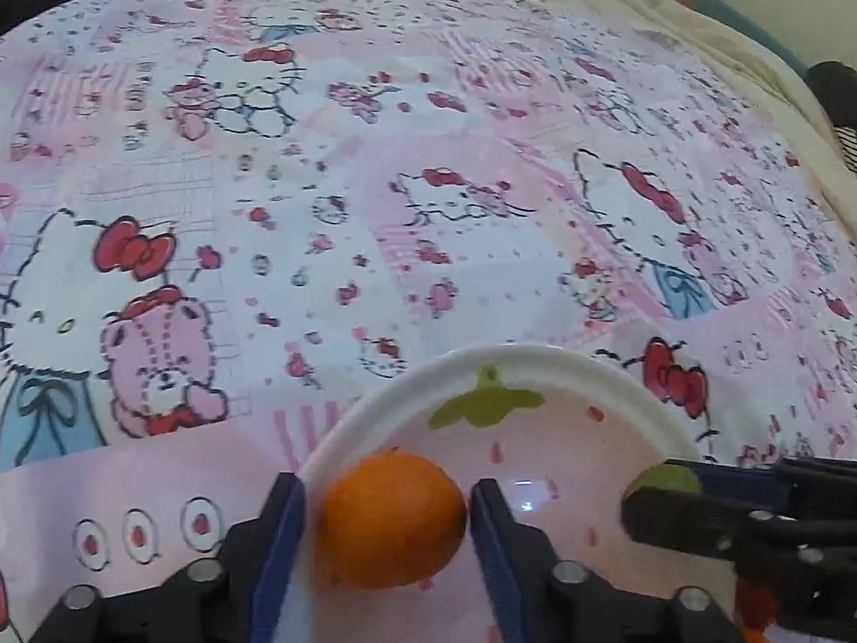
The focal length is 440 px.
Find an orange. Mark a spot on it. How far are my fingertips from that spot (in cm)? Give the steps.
Where the fingertips would meet: at (384, 491), depth ≈ 13.1 cm
Orange: at (391, 518), depth ≈ 10.1 cm
Ahead = object depth − fingertip depth = 10.1 − 13.1 = -3.0 cm
Right of the fingertips ≈ 0.2 cm
Down from the fingertips ≈ -0.1 cm
Distance = √(ahead² + right² + down²) = √((-3.0)² + 0.2² + (-0.1)²) = 3.0 cm
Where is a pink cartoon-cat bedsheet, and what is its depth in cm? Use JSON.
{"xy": [175, 223], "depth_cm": 17.6}
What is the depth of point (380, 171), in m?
0.22
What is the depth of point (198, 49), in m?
0.26
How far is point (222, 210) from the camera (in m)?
0.19
